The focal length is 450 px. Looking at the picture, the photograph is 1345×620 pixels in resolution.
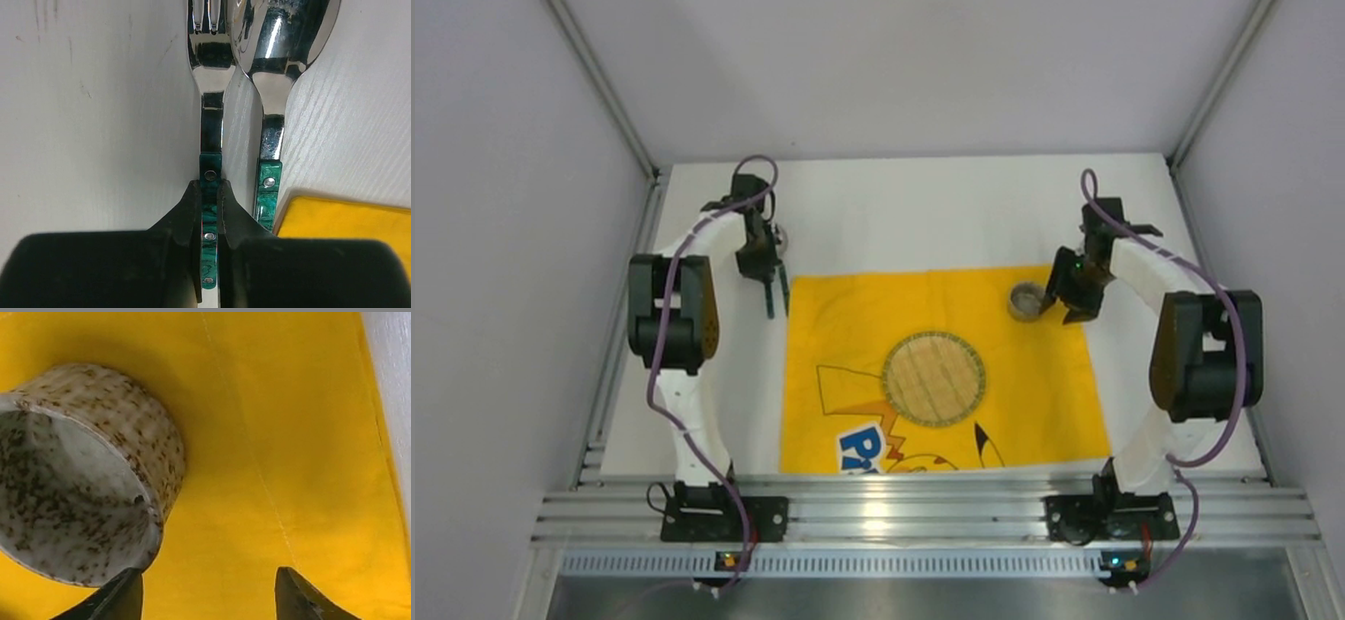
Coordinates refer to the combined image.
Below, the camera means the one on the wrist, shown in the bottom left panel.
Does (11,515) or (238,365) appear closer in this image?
(238,365)

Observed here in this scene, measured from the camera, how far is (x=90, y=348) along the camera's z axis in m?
0.151

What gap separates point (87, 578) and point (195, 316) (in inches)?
3.72

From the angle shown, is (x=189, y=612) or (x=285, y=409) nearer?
(x=285, y=409)

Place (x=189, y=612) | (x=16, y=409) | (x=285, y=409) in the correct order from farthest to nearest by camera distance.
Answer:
(x=189, y=612), (x=285, y=409), (x=16, y=409)

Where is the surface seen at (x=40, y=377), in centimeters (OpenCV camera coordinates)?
(-5.1, -2.7, 14.4)

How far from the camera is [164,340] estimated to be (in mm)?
144

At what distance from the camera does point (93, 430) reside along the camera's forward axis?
0.401ft

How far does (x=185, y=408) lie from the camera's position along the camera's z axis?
0.154 meters

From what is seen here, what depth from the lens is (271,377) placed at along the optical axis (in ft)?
0.461

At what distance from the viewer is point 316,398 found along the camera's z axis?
140mm

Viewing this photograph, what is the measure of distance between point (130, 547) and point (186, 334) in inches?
2.90

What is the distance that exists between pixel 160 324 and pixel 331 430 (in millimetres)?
62

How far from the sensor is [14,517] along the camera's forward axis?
164 millimetres

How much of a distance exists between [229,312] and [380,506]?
0.267 feet

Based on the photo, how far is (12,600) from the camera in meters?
0.242

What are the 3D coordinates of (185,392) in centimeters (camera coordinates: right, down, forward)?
(-0.7, -2.4, 15.1)
